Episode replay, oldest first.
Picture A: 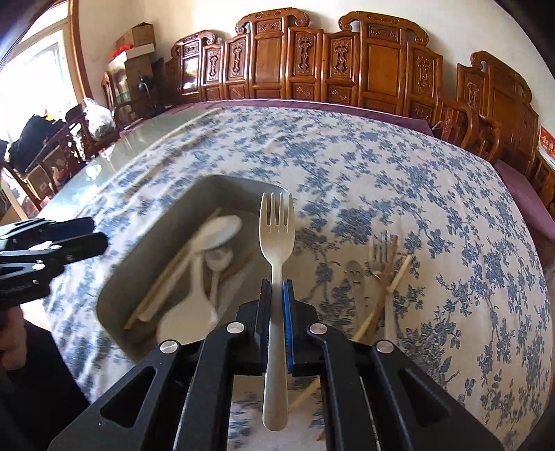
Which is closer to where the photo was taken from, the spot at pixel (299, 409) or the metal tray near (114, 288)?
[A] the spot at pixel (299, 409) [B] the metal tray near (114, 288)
A
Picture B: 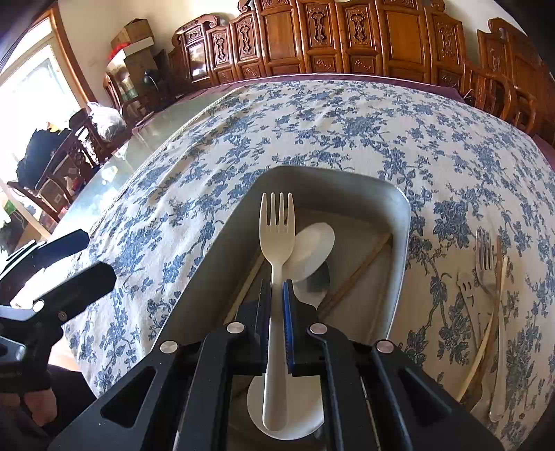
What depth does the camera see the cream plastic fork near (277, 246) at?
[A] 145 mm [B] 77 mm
A
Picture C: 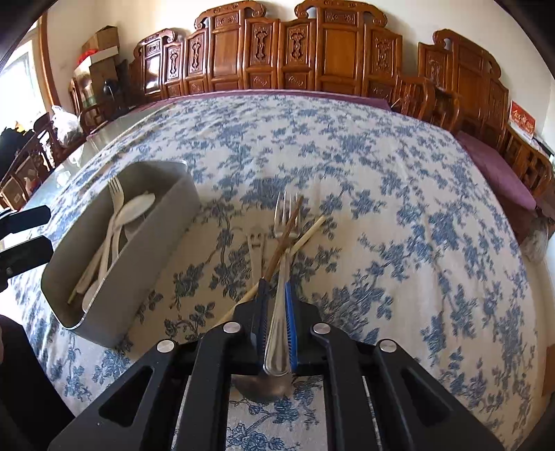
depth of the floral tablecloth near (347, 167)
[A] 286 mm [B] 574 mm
A
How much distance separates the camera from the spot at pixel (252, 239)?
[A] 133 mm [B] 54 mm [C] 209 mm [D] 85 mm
C
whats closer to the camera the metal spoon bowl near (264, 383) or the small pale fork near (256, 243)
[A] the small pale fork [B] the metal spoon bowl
B
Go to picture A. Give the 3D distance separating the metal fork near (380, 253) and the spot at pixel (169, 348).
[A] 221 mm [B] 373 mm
A
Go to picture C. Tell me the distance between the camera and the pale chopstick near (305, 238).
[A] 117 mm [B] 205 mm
B
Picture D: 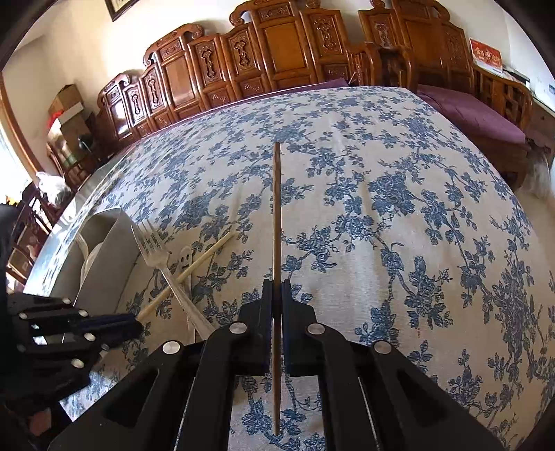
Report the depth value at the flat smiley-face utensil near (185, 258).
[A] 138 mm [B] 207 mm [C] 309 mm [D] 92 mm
B
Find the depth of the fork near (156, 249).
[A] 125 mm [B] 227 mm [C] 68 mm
B
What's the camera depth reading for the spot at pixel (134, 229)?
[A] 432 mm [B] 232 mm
B
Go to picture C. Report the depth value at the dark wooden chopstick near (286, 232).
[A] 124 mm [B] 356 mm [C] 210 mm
C
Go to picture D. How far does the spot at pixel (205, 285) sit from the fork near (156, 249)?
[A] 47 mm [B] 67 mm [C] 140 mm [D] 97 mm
D
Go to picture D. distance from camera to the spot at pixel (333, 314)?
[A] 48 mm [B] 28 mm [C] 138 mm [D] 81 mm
C
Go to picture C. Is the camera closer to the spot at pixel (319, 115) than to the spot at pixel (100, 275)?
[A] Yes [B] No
B
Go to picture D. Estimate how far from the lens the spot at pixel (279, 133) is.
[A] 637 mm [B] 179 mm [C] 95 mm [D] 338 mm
D
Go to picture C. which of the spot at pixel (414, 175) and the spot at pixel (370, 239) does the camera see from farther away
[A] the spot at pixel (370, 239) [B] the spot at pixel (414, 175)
B
